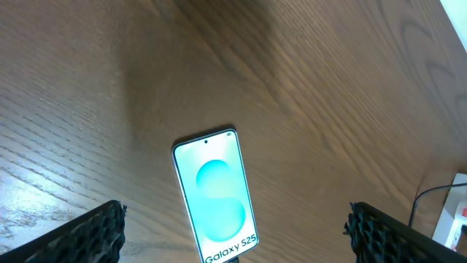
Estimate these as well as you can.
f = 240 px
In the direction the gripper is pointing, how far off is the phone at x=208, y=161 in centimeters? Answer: About 13.4 cm along the axis.
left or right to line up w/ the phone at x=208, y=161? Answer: Left, that's it.
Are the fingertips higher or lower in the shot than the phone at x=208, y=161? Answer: The fingertips are lower in the shot.
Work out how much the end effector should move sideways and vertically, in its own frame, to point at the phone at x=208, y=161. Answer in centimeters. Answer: Go 2.7 cm left and 6.2 cm down.
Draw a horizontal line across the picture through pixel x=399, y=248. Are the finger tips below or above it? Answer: The finger tips appear above pixel x=399, y=248 in the picture.
